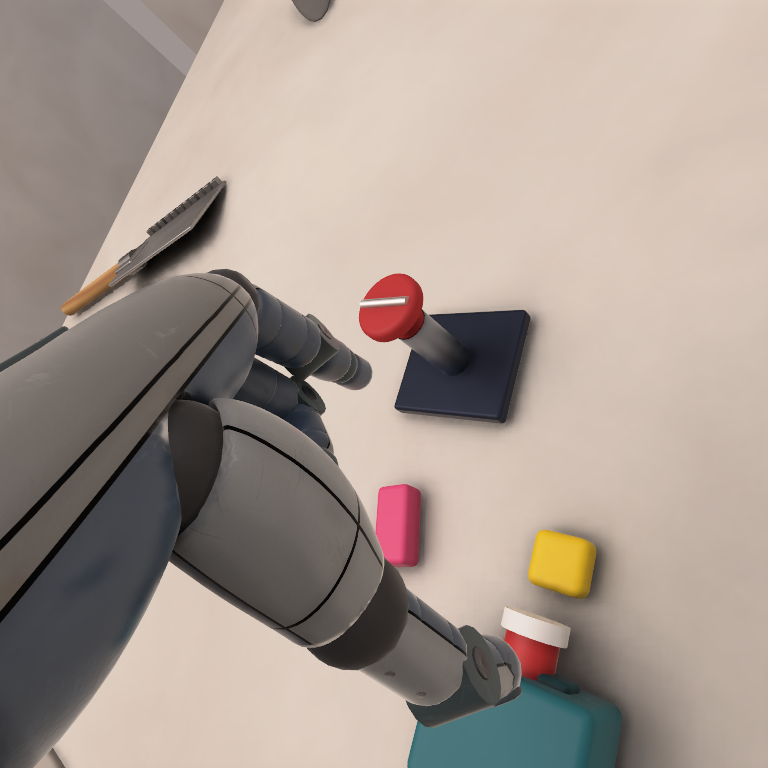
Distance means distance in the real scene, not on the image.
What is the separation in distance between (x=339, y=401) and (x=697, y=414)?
0.884 ft

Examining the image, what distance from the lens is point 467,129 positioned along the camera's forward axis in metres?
0.491

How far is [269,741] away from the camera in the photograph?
14.23 inches

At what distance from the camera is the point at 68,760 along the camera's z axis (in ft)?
1.604

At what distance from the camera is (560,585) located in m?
0.269

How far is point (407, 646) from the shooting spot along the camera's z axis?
0.336ft

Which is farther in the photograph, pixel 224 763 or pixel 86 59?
pixel 86 59

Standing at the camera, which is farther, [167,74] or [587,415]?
[167,74]

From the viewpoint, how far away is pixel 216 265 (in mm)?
710

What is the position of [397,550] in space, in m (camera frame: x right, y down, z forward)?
(0.009, 0.106, 0.334)

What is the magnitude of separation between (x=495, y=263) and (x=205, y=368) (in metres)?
0.346

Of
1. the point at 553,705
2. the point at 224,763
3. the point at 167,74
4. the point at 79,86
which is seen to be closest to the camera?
the point at 553,705

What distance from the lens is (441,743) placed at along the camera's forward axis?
0.797 feet

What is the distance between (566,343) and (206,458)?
0.989ft

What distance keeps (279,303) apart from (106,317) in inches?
2.27

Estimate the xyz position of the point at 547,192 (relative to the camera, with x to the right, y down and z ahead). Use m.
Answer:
(0.125, -0.146, 0.401)

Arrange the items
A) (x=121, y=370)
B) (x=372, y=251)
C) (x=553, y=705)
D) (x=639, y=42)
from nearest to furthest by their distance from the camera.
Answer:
1. (x=121, y=370)
2. (x=553, y=705)
3. (x=639, y=42)
4. (x=372, y=251)

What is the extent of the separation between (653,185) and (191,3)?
249.6 centimetres

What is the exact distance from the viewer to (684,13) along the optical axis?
38.7cm

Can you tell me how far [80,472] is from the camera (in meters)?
0.061

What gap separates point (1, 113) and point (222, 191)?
2.480m

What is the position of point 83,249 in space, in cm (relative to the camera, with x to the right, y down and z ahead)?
(-157.9, -70.7, 275.4)

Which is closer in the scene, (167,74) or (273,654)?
(273,654)
